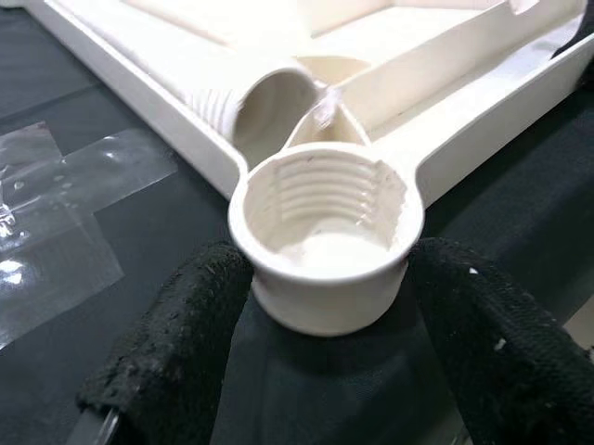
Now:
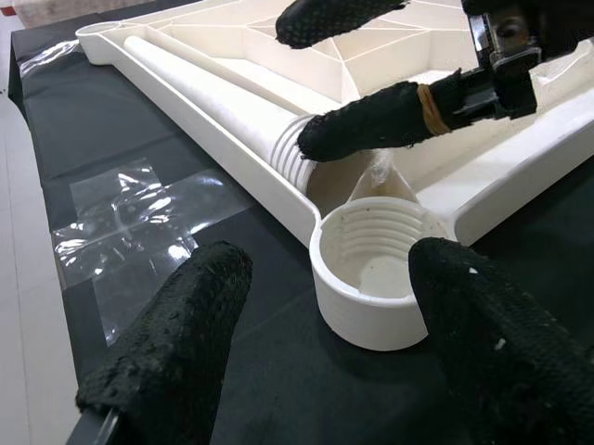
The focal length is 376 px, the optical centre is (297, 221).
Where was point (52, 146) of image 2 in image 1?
out of view
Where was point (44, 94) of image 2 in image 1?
out of view
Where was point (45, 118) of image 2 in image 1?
out of view
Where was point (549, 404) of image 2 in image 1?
on the gripper
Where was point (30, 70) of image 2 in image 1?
out of view
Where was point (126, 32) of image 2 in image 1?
out of view
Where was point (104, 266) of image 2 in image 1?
out of view
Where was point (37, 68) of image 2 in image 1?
out of view
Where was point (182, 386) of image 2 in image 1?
on the gripper
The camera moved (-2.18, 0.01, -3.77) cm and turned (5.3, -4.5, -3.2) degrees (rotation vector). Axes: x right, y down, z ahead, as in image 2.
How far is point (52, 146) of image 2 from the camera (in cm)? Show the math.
In image 1: out of view, so can't triangulate
Depth by eye ~ 32.8 cm
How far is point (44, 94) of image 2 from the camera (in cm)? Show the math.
In image 1: out of view, so can't triangulate
Depth by eye ~ 41.1 cm
